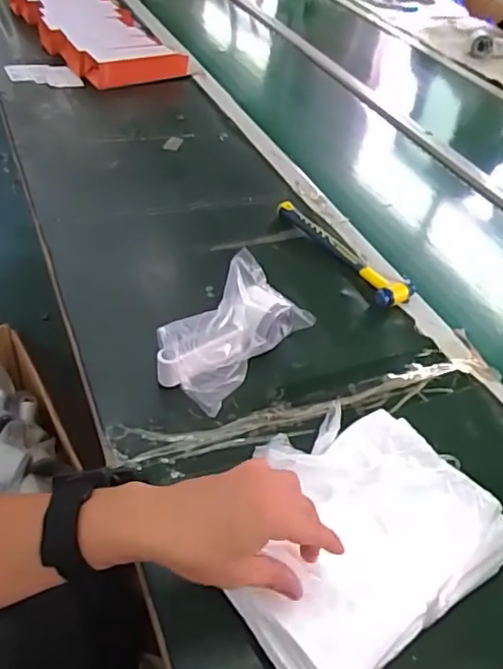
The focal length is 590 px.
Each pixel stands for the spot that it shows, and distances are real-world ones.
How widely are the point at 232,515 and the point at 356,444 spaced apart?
0.194m

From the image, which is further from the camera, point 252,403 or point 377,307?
point 377,307

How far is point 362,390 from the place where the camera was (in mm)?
642

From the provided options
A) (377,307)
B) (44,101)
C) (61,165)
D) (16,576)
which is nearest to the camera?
(16,576)

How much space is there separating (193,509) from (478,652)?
260mm

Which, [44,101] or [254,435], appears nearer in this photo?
[254,435]

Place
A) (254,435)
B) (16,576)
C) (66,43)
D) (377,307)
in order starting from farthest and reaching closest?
(66,43) > (377,307) > (254,435) > (16,576)

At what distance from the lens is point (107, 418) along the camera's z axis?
1.949 feet

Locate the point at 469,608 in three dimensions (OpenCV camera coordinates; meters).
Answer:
(0.174, 0.219, 0.475)

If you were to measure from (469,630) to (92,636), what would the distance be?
378 millimetres

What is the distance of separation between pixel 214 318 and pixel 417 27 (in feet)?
4.991

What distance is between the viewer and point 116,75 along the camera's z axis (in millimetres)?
1170

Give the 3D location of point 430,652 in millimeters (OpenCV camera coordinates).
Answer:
(135, 241, 449)

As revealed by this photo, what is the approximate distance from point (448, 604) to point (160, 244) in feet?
1.860

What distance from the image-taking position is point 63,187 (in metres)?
0.887

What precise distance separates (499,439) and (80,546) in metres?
0.420

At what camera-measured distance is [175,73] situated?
3.953ft

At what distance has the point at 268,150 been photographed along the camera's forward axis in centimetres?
106.6

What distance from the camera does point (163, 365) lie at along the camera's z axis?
0.597 meters

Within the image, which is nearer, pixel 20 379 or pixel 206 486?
pixel 206 486

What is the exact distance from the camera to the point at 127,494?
1.291ft

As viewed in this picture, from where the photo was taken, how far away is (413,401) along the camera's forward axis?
630mm

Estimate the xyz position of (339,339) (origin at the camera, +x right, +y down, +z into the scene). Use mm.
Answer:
(105, 6, 708)
